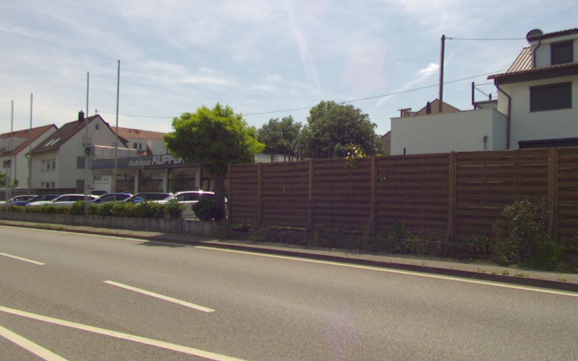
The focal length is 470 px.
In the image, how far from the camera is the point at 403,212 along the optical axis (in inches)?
406

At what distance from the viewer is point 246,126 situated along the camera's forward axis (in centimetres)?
1694

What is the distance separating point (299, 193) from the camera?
12234 millimetres

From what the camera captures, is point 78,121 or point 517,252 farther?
point 78,121

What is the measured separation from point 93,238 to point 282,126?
1810 inches

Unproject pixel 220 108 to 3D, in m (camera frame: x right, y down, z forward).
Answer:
(-2.35, -2.40, 16.02)

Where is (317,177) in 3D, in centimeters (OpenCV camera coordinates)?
(75, -8, 1188)

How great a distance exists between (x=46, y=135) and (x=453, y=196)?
8024 cm

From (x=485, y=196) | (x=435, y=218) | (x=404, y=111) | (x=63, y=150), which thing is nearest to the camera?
(x=485, y=196)

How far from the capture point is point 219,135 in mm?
15235

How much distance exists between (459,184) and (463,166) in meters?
0.34

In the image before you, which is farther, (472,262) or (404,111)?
(404,111)

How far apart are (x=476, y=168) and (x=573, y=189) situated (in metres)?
1.76

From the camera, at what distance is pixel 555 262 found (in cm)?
779

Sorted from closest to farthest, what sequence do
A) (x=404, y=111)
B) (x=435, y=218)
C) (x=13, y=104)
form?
(x=435, y=218), (x=404, y=111), (x=13, y=104)

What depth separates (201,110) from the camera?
14981 mm

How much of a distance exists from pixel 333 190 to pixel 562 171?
507 cm

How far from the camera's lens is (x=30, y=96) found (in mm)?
27754

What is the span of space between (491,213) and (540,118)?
48.5 ft

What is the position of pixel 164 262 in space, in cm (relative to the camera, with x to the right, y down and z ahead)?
(-265, 169, 997)

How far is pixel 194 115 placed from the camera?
52.0 feet

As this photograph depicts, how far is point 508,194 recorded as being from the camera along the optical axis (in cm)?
884
